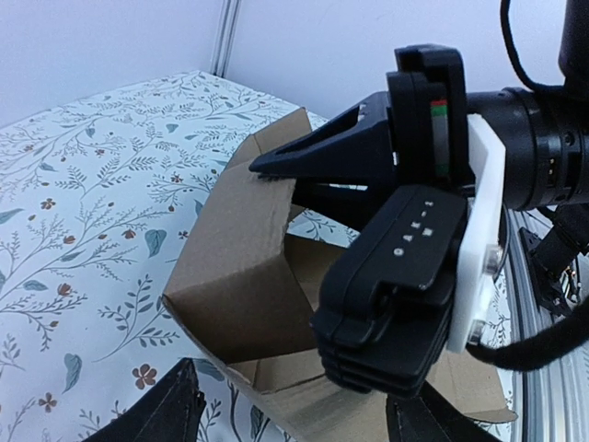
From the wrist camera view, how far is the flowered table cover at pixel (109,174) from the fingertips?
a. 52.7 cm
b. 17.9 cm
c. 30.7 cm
c
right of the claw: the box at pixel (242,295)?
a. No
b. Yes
a
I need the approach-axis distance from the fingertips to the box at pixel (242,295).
2.4 cm
